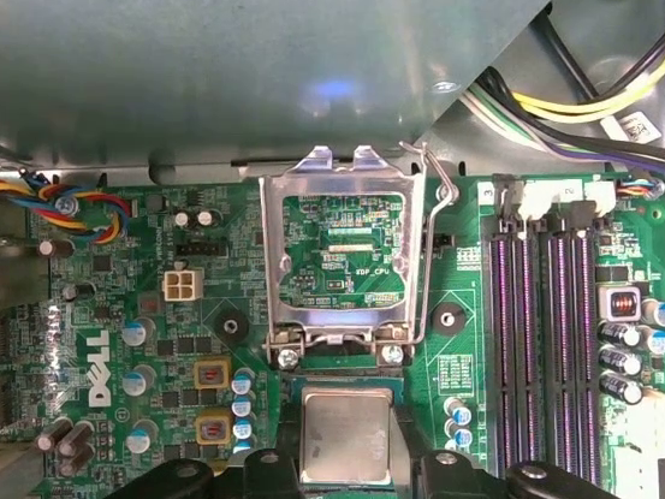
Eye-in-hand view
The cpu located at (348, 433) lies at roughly 0.158 m from the camera.
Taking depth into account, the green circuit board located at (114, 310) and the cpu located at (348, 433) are 0.089 m apart.
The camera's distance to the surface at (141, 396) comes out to 0.162 m.
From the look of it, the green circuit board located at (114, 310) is 0.161 m from the camera.
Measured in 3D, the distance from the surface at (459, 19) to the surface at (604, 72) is 0.143 m.
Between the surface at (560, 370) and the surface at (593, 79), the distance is 0.108 m.
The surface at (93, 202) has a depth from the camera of 0.160 m.
